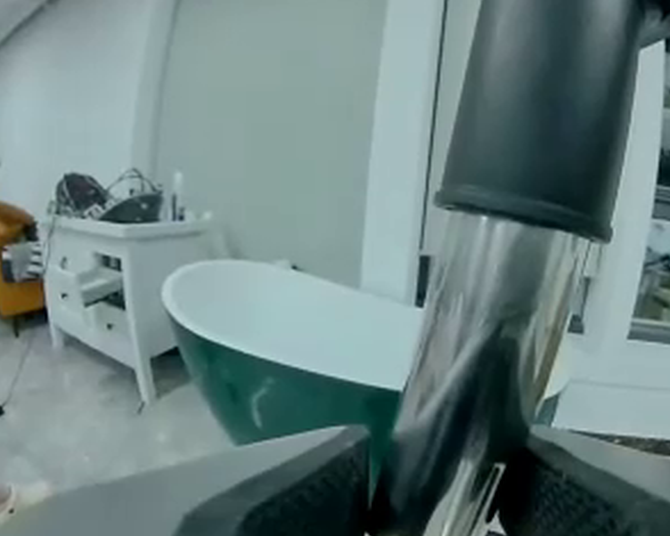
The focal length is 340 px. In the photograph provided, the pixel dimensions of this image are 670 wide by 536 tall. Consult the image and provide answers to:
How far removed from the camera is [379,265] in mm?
1409

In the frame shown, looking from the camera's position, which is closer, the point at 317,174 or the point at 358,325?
the point at 358,325

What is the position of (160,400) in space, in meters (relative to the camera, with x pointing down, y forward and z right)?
(0.595, 1.538, -0.819)

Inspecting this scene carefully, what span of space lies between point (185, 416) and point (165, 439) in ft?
0.532

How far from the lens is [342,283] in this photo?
1.661 meters

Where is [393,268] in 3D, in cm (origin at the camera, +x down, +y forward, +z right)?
(0.0, 138.6, 23.3)

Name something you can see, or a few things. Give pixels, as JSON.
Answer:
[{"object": "wand", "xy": [481, 320]}]

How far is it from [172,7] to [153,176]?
109.6 centimetres

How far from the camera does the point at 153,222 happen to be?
1.610 meters

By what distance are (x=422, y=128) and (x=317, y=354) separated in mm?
954

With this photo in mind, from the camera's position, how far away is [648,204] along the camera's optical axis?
868 mm

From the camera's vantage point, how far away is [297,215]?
1715 mm

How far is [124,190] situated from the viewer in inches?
75.46

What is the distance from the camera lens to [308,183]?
166.4cm

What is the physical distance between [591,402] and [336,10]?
212.8 centimetres

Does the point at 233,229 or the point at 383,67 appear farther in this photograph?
the point at 233,229

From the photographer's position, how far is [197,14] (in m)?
1.863

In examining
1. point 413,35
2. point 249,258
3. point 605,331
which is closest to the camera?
point 605,331
